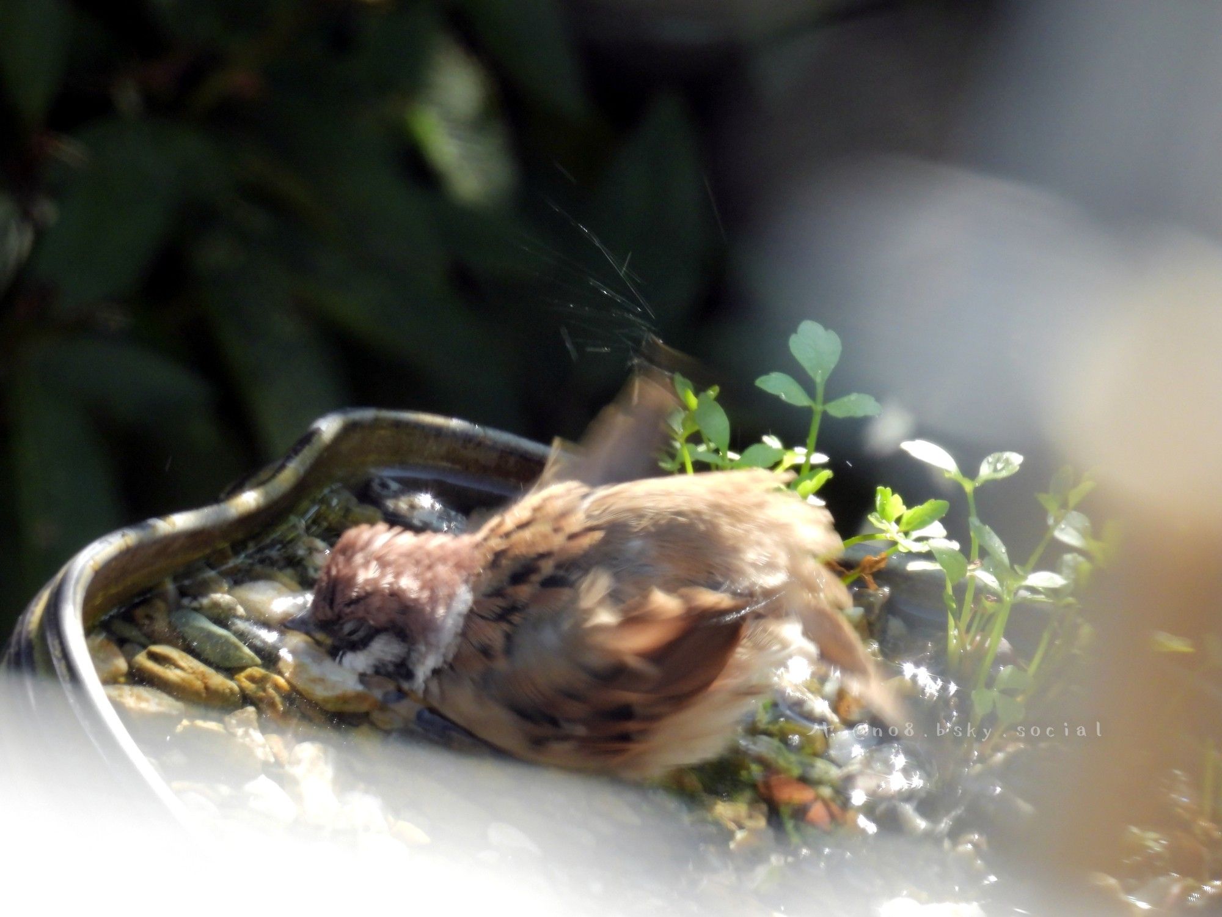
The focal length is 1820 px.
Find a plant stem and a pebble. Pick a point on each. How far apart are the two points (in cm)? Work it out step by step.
Plant stem: pixel (970, 560), depth ≈ 40.1 cm
Pebble: pixel (186, 677), depth ≈ 36.8 cm
Difference across the image ≈ 16.7 cm
Depth difference = 40.1 − 36.8 = 3.3 cm
Straight-line distance = √(difference across the image² + depth difference²) = √(16.7² + 3.3²) = 17.0 cm
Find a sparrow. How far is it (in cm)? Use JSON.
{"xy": [602, 606], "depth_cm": 35.5}
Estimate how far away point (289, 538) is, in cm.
42.8
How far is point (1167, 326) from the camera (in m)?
0.282
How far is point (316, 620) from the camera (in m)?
0.392
